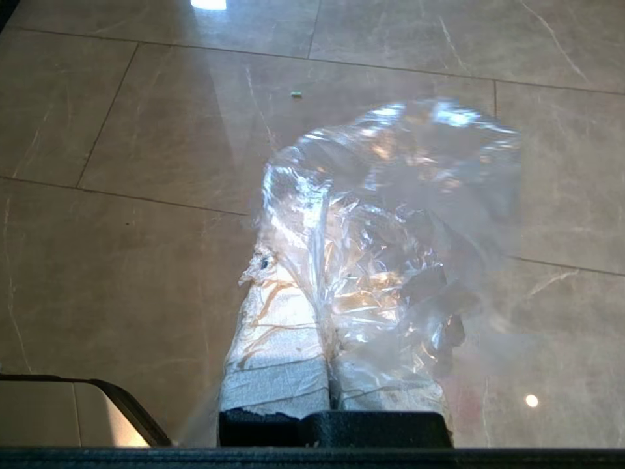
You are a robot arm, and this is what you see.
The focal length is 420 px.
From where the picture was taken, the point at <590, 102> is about ninety-one centimetres away.
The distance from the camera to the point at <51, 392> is forty-three centimetres.
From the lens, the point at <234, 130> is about eighty-six centimetres away.
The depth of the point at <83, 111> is eighty-six centimetres.
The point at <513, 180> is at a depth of eighty-three centimetres.
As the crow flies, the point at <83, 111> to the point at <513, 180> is ninety centimetres.
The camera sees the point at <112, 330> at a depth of sixty-eight centimetres.
